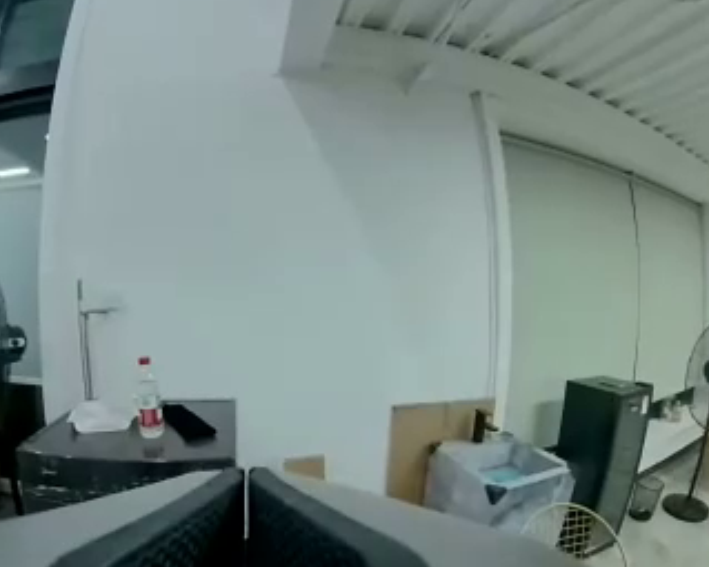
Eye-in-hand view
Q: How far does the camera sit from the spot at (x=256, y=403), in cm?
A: 141.6 cm
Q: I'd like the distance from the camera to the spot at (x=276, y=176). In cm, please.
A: 149.3 cm
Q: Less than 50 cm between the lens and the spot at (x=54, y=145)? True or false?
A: False
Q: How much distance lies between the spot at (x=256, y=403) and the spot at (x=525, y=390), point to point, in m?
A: 1.731 m
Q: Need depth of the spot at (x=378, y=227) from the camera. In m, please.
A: 1.653 m
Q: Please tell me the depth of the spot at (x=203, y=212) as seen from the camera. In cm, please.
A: 137.2 cm
